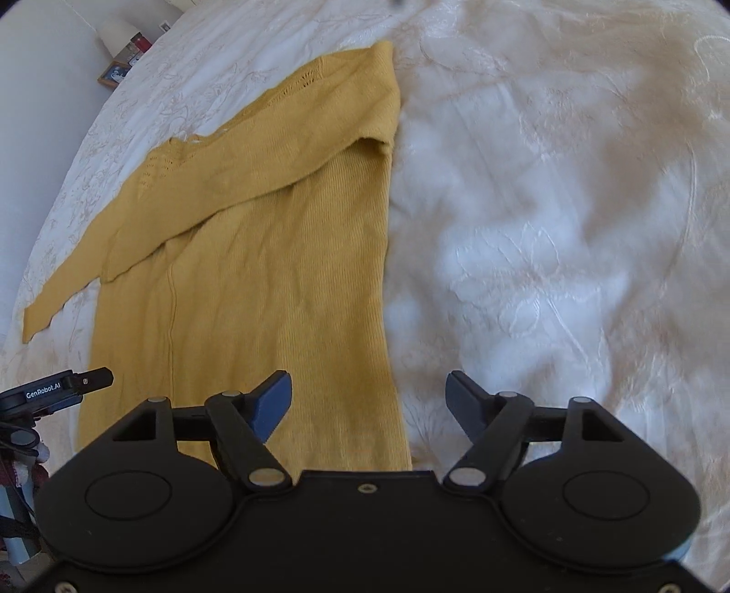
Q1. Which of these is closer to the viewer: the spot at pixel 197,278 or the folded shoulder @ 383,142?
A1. the folded shoulder @ 383,142

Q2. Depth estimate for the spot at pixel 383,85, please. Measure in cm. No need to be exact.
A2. 22 cm

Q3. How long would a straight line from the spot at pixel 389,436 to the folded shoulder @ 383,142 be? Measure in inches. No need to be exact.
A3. 7 in

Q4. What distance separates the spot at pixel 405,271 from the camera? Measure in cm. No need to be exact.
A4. 18 cm

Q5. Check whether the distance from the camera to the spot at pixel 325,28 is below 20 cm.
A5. no

